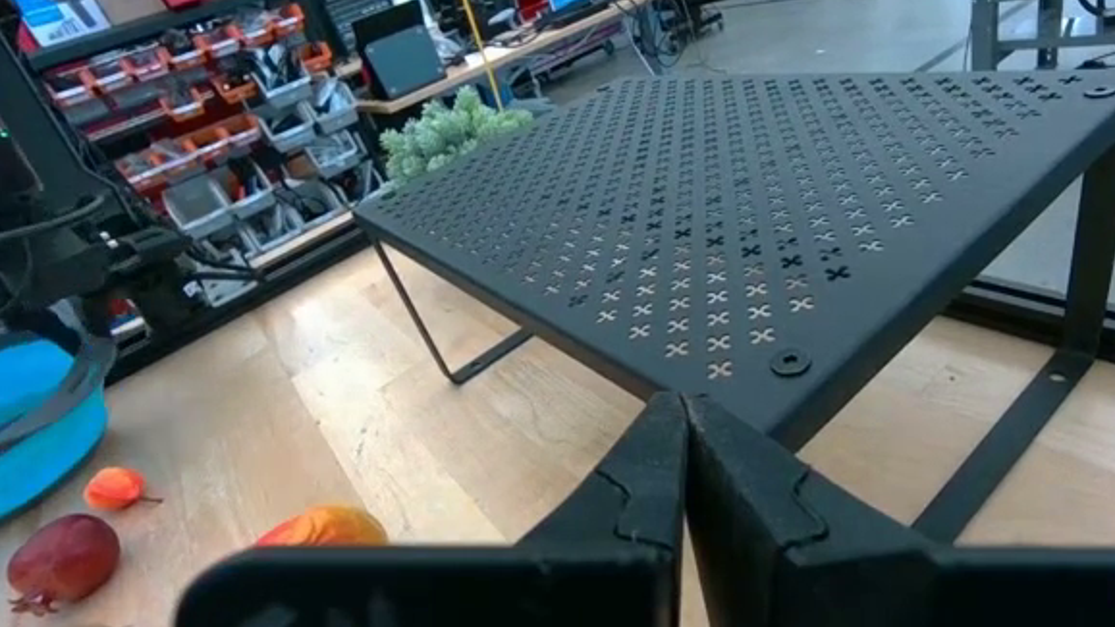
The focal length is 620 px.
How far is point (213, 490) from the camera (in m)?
0.413
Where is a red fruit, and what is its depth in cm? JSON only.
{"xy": [62, 564], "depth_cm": 34.7}
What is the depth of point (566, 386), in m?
0.395
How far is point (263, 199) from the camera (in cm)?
209.1
